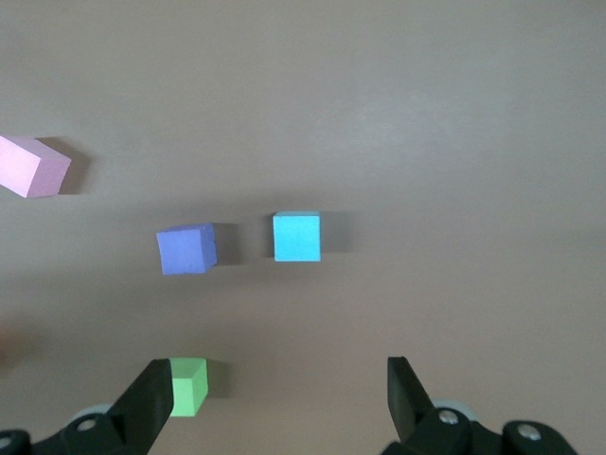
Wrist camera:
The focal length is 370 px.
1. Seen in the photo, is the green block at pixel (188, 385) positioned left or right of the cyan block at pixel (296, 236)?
Left.
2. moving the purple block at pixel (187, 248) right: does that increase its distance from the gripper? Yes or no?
No.
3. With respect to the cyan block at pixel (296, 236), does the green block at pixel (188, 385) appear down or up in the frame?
Down.
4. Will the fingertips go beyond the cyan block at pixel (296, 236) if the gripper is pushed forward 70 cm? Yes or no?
Yes.
